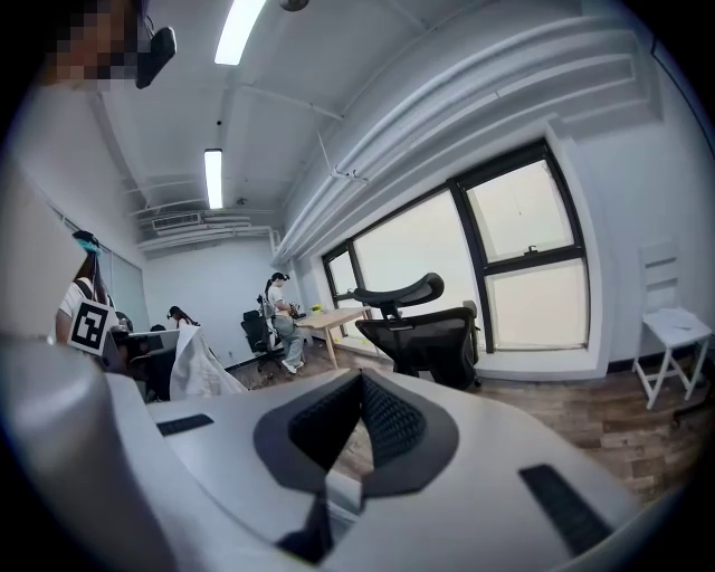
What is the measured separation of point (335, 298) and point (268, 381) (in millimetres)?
1799

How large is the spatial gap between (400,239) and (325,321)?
1.299 m

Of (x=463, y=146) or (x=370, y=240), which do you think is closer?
(x=463, y=146)

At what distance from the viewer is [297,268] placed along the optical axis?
3.491 meters

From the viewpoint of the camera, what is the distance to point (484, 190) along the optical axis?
3.783ft

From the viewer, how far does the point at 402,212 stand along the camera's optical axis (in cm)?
180.3

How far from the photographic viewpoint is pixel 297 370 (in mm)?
2298

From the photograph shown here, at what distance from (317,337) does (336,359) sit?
1.300m

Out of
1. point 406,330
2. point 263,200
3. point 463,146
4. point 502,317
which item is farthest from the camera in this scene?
point 263,200

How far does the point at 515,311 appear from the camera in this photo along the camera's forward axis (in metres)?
1.170

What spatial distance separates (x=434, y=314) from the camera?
0.575m

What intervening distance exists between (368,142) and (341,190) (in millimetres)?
600

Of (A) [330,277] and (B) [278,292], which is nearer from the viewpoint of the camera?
(B) [278,292]

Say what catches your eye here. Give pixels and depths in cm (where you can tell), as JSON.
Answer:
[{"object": "clothing", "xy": [201, 368]}, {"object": "chair", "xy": [422, 325], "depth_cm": 61.2}]

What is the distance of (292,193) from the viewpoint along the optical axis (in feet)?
9.404

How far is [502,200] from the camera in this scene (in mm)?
1070

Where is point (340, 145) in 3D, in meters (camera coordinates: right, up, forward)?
(-0.268, 1.711, 1.700)

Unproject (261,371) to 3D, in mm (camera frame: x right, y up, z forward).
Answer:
(-1699, -1454, 2433)
